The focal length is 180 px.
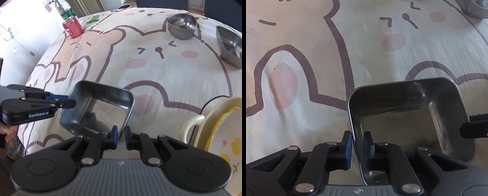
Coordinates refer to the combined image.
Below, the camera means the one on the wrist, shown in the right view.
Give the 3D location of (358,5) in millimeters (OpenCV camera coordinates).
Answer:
(-13, -162, 287)

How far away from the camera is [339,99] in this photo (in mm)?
216

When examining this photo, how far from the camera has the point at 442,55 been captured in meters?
0.277

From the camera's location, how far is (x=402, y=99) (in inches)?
8.19

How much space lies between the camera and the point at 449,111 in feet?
0.663

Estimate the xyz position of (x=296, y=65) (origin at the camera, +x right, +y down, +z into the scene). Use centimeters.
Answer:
(-9.3, -4.3, 22.2)

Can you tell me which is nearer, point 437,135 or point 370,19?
point 437,135

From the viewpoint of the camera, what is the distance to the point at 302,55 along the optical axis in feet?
0.755

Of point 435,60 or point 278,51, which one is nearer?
point 278,51

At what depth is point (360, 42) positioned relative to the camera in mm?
255

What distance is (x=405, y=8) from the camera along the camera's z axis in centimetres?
30.7

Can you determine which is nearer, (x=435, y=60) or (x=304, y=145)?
(x=304, y=145)

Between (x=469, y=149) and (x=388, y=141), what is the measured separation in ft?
0.307

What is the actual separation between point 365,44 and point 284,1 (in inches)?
6.78

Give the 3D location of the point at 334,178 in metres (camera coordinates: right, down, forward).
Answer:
(-0.034, 0.087, 0.179)

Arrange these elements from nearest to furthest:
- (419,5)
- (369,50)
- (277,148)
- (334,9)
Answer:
(277,148), (369,50), (334,9), (419,5)

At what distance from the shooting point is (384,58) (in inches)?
9.85

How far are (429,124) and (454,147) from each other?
4.2 cm

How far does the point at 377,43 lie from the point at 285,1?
185 millimetres

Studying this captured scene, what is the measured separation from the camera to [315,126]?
0.650 feet

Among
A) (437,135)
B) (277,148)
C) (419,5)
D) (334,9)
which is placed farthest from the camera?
(419,5)

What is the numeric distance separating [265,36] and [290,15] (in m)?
0.056

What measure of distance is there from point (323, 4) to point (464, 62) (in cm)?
26.7
